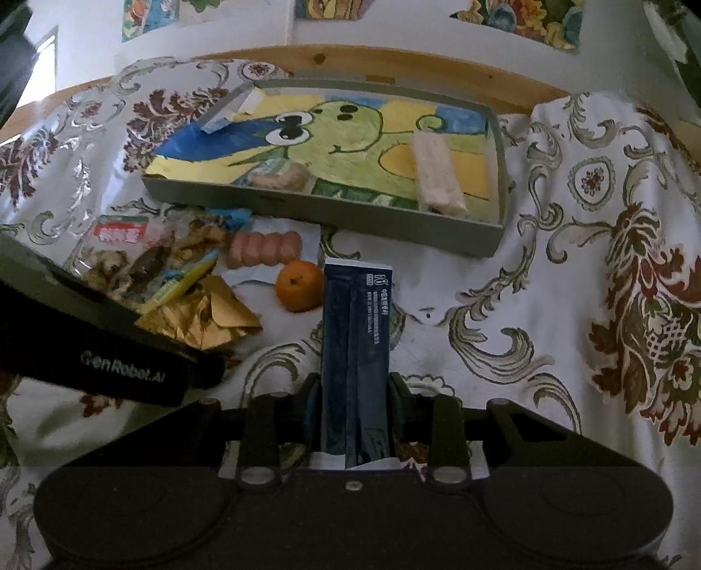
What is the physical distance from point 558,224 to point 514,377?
18.1 centimetres

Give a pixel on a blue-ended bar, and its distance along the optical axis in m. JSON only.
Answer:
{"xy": [231, 109], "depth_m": 0.362}

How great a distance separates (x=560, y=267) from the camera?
0.238 m

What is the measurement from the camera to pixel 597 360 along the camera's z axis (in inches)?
6.44

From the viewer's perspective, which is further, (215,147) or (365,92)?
(365,92)

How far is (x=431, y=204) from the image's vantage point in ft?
0.765

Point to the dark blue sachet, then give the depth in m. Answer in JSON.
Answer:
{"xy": [356, 350], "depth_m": 0.142}

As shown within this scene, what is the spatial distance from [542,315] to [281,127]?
1.151 feet

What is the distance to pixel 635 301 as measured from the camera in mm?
146

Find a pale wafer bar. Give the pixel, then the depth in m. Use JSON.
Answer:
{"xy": [438, 175], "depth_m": 0.251}

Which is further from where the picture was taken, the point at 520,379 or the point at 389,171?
the point at 389,171

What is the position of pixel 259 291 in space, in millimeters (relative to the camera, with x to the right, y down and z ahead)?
(-73, -8, 241)

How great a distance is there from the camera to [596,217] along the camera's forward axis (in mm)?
231

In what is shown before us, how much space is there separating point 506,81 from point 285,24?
0.422 meters

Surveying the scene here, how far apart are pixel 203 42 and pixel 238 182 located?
0.534 meters

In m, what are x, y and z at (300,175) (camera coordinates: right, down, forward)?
(-0.047, -0.109, 0.264)

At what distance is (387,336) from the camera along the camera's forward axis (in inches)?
5.82

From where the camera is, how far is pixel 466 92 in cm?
41.7

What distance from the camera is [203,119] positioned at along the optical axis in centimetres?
33.1

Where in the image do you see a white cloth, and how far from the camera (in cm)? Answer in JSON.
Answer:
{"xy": [503, 307], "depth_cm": 22.8}

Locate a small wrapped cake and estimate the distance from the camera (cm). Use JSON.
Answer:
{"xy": [280, 175], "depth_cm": 25.7}
